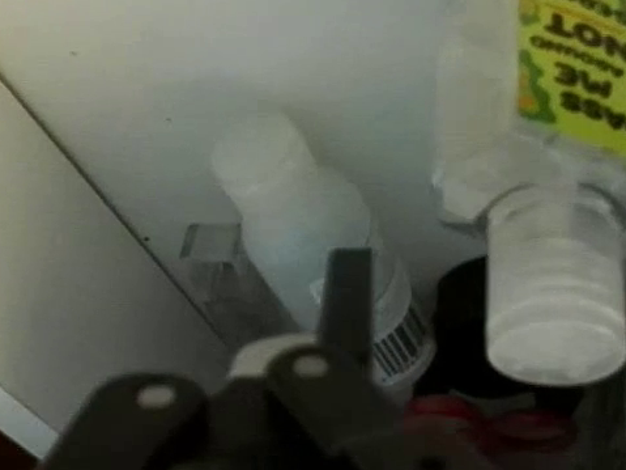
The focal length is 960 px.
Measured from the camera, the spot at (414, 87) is 24.1 centimeters away.
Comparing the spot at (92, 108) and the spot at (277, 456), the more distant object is the spot at (92, 108).
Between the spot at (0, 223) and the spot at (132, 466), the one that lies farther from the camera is the spot at (0, 223).
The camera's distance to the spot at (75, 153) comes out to 28.4 centimeters.
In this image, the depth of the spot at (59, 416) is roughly 26.8 centimeters.
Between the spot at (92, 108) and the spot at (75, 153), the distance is 2.3 centimeters.
